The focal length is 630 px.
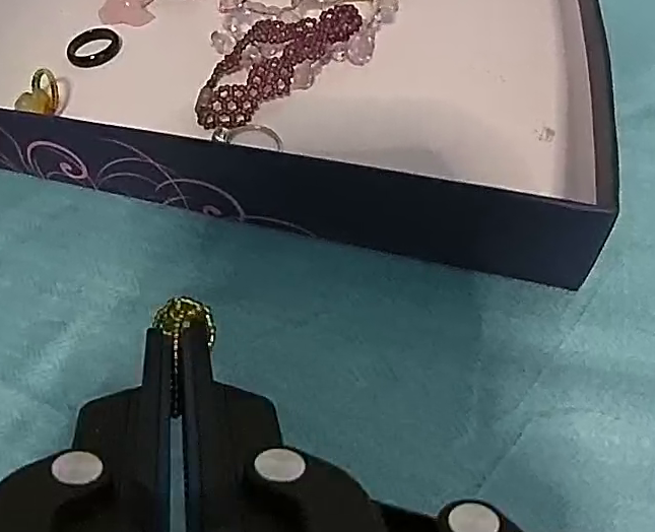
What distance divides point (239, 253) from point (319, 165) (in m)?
0.038

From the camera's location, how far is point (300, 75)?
20.3 centimetres

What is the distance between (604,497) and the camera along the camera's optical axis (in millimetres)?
125

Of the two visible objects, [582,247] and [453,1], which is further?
[453,1]

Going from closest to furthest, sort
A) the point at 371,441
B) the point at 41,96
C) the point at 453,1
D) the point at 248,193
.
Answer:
the point at 371,441, the point at 248,193, the point at 41,96, the point at 453,1

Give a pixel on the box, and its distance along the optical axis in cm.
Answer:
(268, 207), 16.3 cm

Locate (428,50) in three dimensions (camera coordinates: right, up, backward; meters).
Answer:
(0.039, 0.076, -0.216)

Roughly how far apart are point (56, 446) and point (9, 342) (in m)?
0.036

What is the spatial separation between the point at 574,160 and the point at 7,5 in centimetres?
26.0

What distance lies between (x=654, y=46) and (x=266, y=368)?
0.197 metres

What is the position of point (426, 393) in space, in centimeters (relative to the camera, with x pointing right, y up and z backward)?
(2.4, -3.0, -14.4)

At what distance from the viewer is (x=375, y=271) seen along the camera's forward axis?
0.538 ft

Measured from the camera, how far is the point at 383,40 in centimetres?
22.0

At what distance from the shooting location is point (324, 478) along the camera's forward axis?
8.2 cm

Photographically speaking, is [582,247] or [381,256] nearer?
[582,247]

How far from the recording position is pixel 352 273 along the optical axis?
0.163 m

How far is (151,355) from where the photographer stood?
0.109 metres

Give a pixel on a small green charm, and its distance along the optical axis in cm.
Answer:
(184, 314), 12.4 cm

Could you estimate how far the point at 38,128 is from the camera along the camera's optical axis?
0.161 meters
